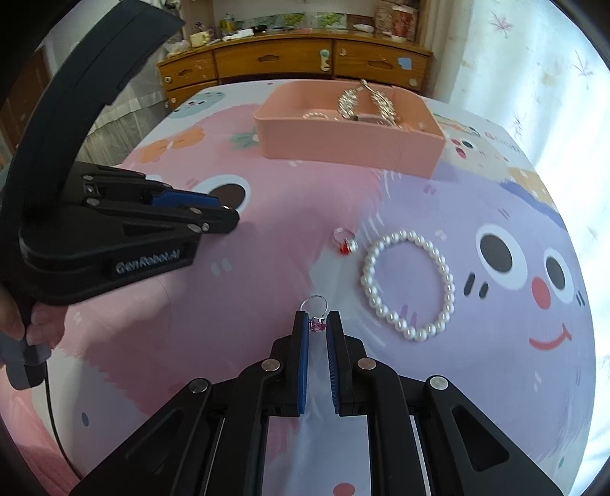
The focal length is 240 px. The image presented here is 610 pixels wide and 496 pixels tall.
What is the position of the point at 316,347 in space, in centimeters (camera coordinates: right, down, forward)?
(0.1, 5.0, 13.1)

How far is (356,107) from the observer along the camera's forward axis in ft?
0.857

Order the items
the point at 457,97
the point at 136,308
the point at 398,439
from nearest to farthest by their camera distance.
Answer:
the point at 398,439 < the point at 136,308 < the point at 457,97

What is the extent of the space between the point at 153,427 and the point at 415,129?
328 millimetres

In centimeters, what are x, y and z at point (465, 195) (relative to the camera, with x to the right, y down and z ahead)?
(15.2, -6.8, 19.6)

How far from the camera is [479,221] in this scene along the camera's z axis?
179mm

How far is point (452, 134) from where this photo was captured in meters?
0.261

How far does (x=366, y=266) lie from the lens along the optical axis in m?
0.154

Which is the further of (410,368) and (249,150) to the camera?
(249,150)

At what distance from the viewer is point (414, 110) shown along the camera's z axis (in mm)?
223

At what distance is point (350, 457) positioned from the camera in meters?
0.098

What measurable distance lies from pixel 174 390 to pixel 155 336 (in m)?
0.041

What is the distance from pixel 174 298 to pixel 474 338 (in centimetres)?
21.5

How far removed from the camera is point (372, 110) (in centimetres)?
26.1

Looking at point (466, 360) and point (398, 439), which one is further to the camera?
point (466, 360)

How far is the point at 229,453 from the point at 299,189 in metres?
0.189

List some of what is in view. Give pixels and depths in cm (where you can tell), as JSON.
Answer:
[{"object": "pearl bracelet", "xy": [408, 284]}, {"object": "pink stone", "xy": [315, 313], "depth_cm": 13.9}, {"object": "red stone", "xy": [345, 241], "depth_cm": 16.0}, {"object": "pink tray", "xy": [343, 143], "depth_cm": 19.0}]

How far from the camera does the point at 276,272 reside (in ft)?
0.510
